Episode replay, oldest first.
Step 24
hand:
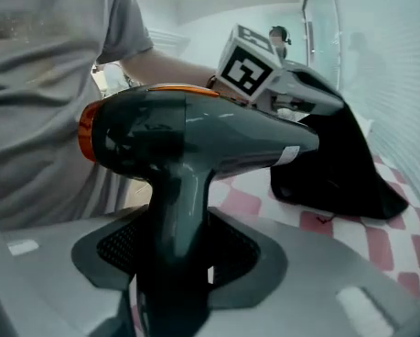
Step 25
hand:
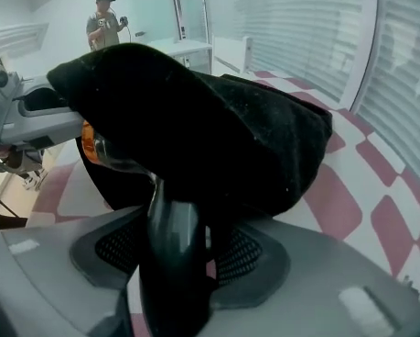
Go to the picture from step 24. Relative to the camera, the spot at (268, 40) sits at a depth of 13.7 cm.
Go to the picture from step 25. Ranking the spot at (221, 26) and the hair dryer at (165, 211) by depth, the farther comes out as the spot at (221, 26).
